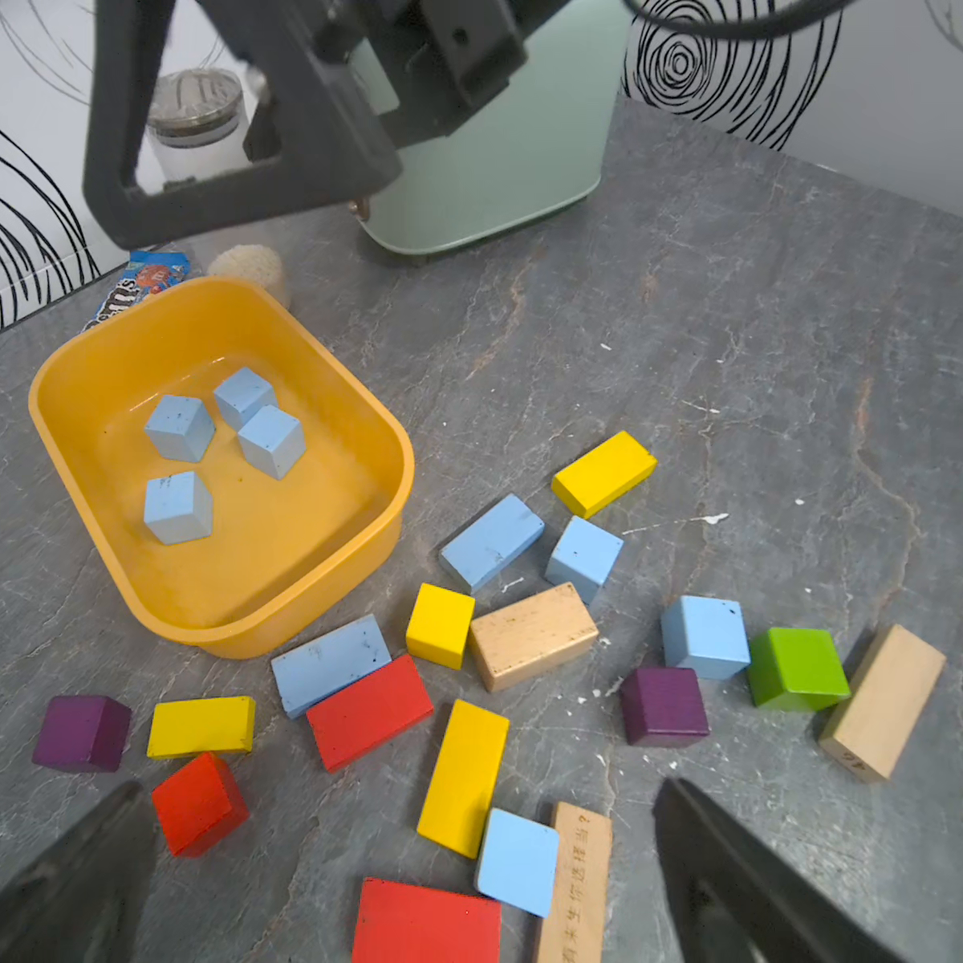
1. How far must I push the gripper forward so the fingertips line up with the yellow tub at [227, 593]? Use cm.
20.1
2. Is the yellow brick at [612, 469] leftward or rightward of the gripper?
right
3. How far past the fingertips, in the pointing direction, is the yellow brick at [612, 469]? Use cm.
24.7
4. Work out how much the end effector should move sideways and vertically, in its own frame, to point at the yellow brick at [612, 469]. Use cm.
right 13.3 / down 5.8
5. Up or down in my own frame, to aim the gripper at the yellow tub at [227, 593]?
down
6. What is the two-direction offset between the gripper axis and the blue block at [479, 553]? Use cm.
right 4.5 / down 8.8
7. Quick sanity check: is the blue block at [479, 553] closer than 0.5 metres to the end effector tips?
yes
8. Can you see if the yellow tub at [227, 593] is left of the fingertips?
yes
